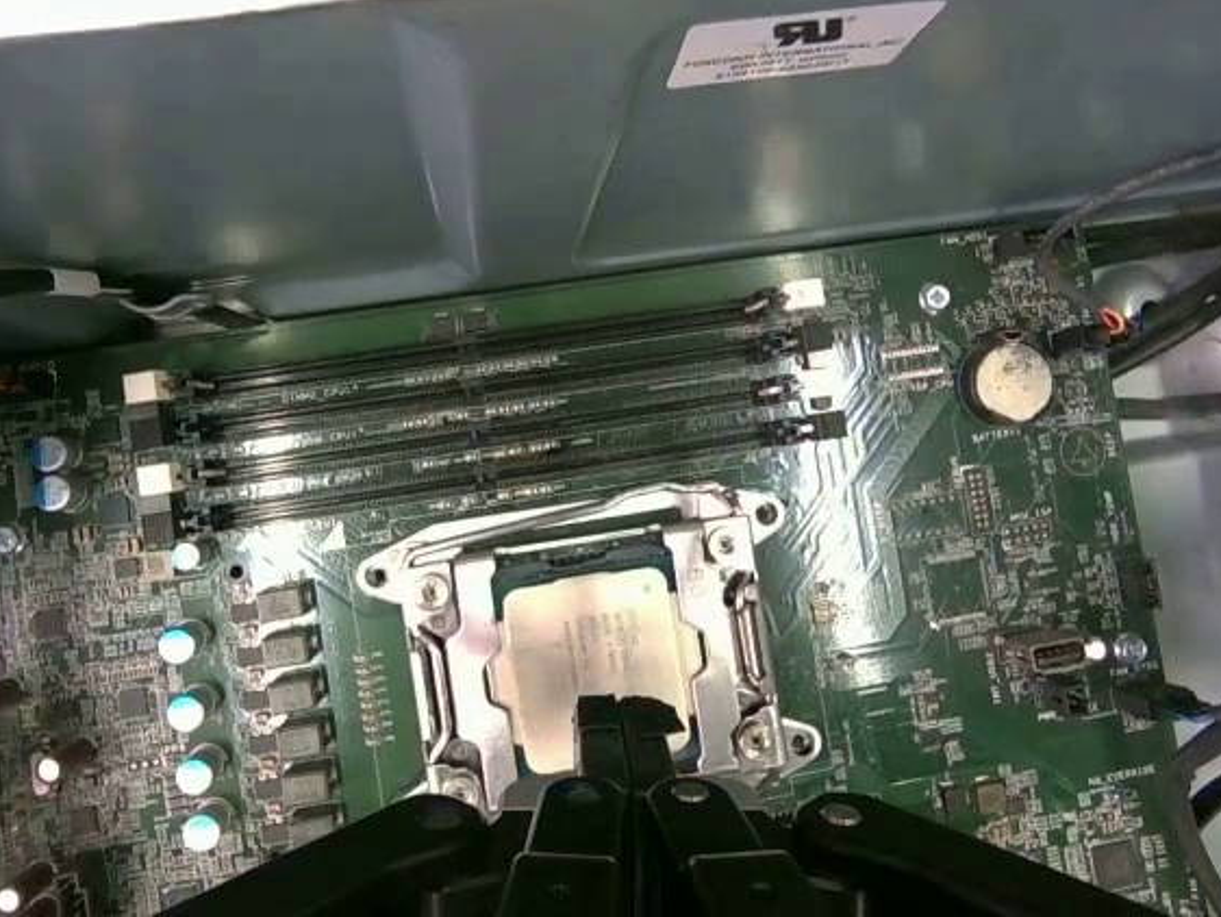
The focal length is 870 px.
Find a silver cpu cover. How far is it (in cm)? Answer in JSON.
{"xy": [670, 629], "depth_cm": 19.9}
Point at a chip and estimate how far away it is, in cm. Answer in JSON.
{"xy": [1119, 868], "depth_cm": 21.2}
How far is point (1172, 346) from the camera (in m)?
0.230
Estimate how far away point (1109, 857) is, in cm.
21.1
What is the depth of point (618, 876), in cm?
9.1
